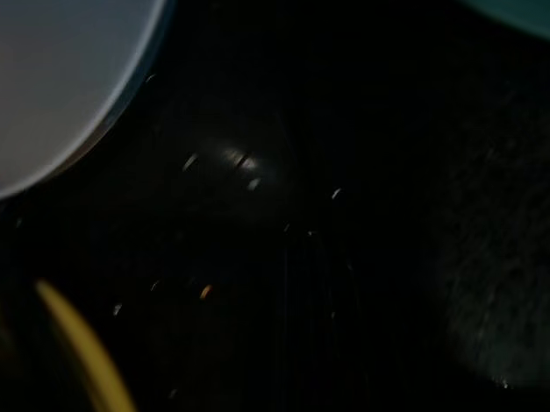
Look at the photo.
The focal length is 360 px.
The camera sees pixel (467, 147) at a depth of 0.10 meters.
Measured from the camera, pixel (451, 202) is 0.10 meters away.
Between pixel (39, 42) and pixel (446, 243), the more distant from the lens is pixel (39, 42).
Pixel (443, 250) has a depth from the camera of 0.10 meters.
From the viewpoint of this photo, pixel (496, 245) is 0.10 meters away.
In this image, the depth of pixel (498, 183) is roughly 0.10 meters.
